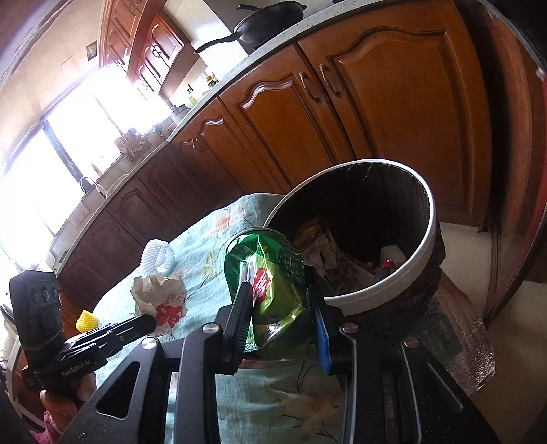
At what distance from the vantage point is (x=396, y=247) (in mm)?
299

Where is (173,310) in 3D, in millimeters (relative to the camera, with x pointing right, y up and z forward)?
(-101, -74, 176)

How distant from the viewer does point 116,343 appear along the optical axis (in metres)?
0.119

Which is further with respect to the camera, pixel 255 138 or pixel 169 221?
pixel 169 221

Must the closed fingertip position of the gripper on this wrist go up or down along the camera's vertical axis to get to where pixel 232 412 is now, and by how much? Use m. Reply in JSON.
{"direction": "down", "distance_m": 0.118}

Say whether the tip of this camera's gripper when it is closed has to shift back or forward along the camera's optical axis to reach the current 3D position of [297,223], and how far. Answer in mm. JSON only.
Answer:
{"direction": "forward", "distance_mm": 163}

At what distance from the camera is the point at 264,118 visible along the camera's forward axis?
0.721 meters

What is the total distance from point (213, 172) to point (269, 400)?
4.610ft

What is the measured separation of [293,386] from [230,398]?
0.192 feet

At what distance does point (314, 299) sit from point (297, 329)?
0.057 ft

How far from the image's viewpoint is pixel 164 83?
4.098 feet

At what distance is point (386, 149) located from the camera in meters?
0.538

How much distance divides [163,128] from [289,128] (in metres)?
1.594

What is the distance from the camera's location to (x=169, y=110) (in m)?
1.843

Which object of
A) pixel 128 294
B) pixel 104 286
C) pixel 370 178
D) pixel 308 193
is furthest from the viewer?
pixel 104 286

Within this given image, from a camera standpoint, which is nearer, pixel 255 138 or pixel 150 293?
pixel 150 293

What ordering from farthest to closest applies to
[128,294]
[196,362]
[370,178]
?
[128,294] > [370,178] > [196,362]

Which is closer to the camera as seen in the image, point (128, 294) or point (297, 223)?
point (297, 223)

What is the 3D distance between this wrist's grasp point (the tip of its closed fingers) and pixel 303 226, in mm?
168

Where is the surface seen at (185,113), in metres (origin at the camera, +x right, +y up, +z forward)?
(-0.769, 1.007, 1.411)

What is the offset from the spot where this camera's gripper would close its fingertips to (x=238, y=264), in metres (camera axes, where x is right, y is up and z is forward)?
(-0.027, 0.017, 0.004)

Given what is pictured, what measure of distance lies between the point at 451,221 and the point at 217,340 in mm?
804

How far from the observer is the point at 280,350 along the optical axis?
0.291 ft

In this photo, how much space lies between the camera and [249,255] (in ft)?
0.419

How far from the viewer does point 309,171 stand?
83.2 centimetres

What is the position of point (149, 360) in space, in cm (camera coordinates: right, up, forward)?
(-4.5, -4.5, 5.4)

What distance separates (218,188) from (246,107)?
85.0cm
